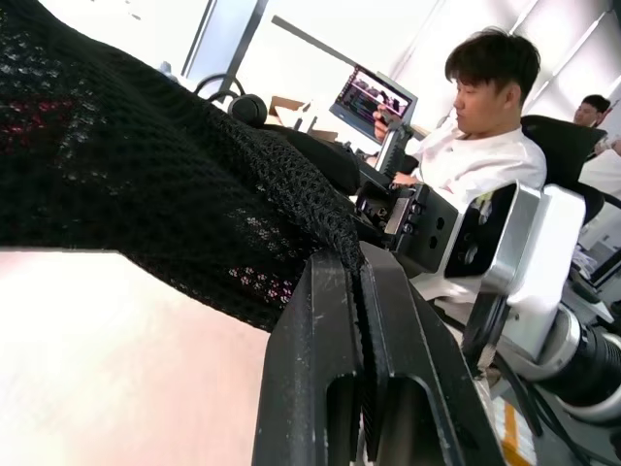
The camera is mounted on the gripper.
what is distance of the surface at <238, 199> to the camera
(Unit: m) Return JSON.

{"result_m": 0.10}

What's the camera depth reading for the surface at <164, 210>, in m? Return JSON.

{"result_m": 0.08}

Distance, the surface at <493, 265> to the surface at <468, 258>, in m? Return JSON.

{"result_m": 0.02}

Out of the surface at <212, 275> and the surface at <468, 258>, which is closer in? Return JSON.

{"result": "surface at <212, 275>"}

